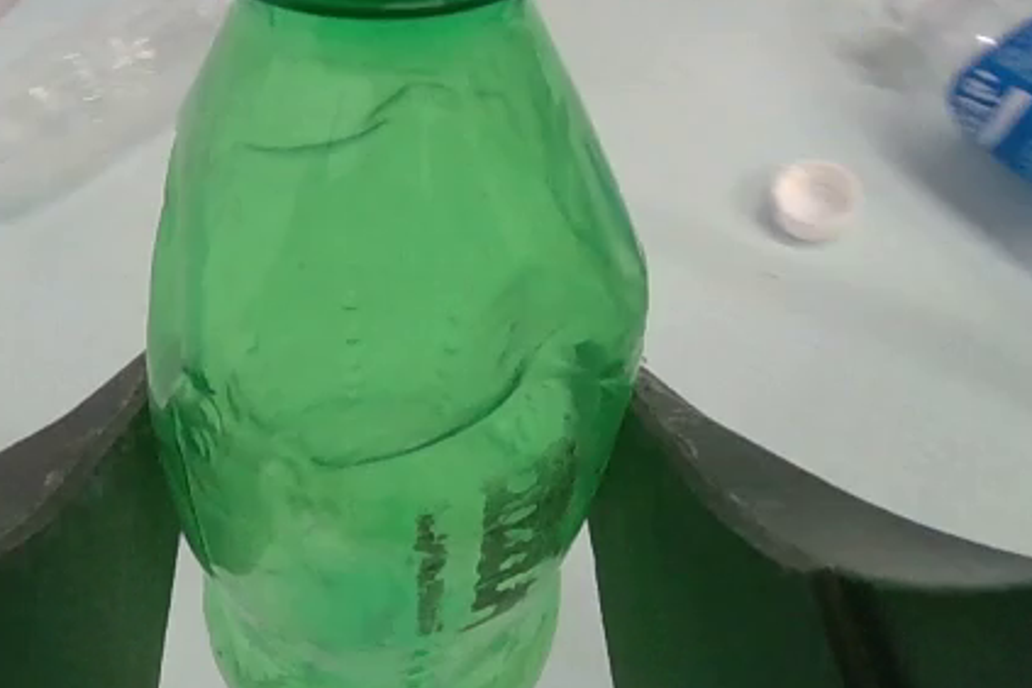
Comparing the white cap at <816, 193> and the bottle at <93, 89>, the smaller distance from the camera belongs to the white cap.
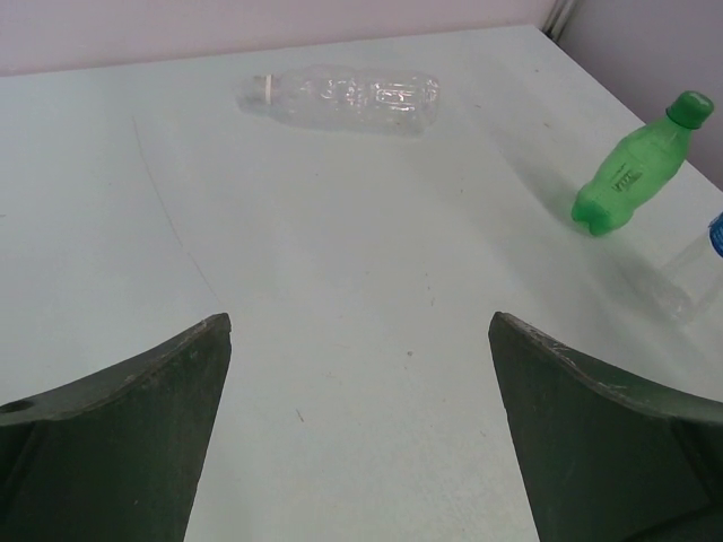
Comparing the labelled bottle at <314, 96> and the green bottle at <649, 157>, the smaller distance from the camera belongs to the green bottle.
